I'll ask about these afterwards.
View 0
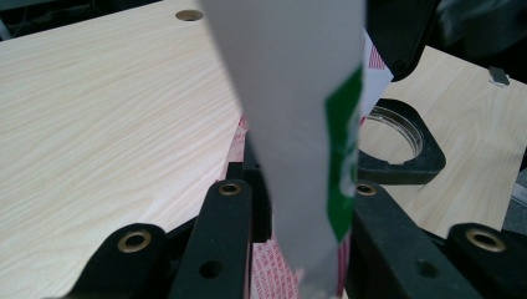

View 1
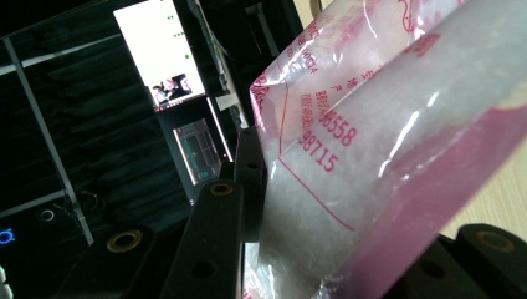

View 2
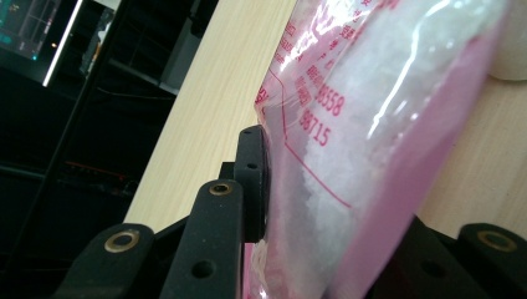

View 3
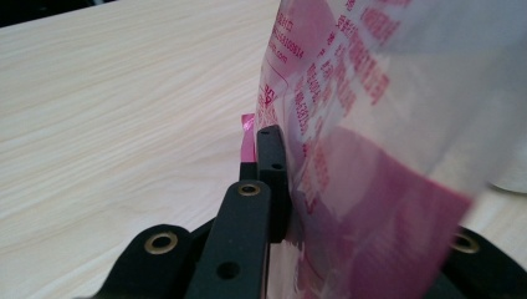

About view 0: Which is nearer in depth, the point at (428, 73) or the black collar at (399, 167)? the black collar at (399, 167)
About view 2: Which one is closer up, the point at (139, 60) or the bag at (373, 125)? the bag at (373, 125)
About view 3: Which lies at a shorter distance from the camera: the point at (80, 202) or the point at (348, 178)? the point at (348, 178)
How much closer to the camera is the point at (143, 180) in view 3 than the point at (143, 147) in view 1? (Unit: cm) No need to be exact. 245 centimetres
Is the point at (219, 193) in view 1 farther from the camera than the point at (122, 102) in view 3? no
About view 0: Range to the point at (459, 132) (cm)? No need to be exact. 32 centimetres
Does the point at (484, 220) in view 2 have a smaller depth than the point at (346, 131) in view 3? no
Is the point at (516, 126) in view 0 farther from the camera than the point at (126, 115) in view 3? yes
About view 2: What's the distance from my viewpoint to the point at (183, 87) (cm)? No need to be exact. 50 centimetres
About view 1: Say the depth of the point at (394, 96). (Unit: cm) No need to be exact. 6 centimetres
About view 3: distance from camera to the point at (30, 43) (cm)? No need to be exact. 32 centimetres
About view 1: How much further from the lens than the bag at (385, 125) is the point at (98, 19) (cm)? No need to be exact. 257 centimetres
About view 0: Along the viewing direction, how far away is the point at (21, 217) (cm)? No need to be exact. 21 centimetres
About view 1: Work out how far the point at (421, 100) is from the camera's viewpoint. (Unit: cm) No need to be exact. 6 centimetres
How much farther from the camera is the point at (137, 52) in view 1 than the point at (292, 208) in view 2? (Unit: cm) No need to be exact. 173 centimetres
